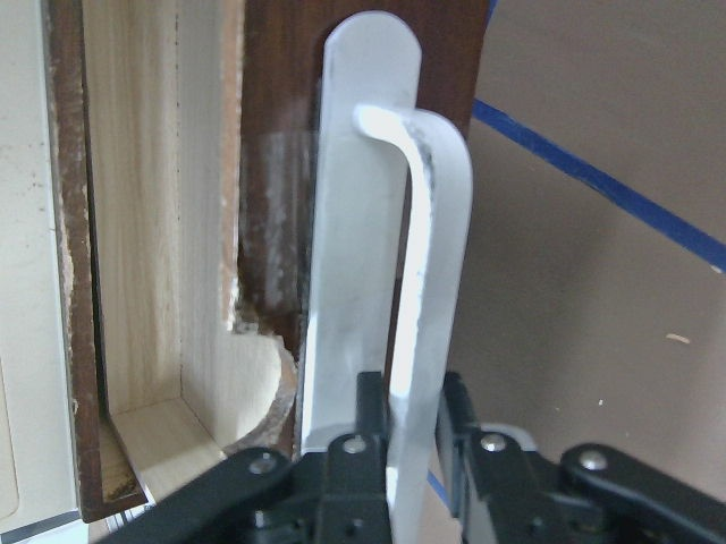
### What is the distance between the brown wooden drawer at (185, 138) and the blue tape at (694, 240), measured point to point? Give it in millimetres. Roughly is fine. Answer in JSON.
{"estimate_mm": 235}

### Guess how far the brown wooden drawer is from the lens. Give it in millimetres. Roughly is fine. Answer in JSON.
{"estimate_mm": 255}

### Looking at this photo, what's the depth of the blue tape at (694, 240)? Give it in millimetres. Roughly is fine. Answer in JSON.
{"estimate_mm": 226}

